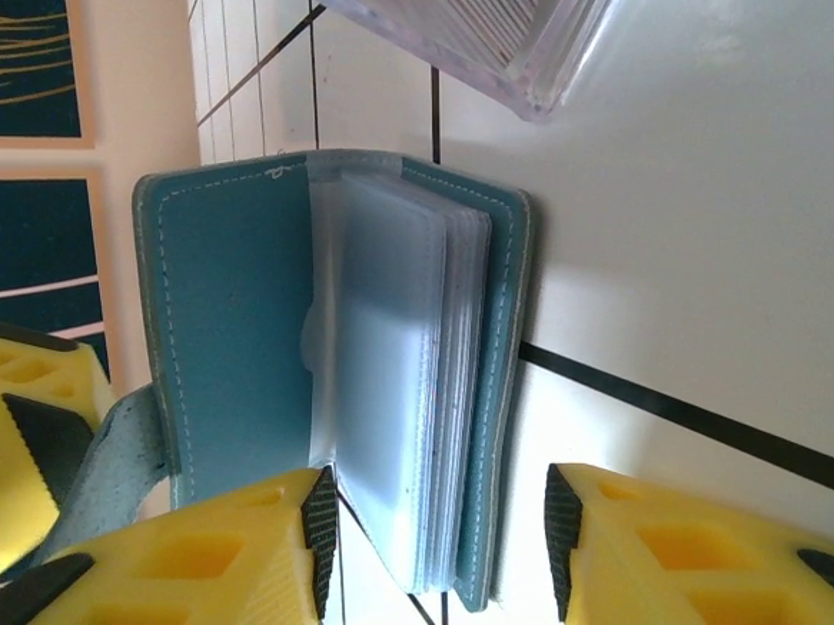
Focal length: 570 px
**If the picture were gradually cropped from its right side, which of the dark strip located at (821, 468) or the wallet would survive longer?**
The wallet

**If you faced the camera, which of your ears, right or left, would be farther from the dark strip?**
Right

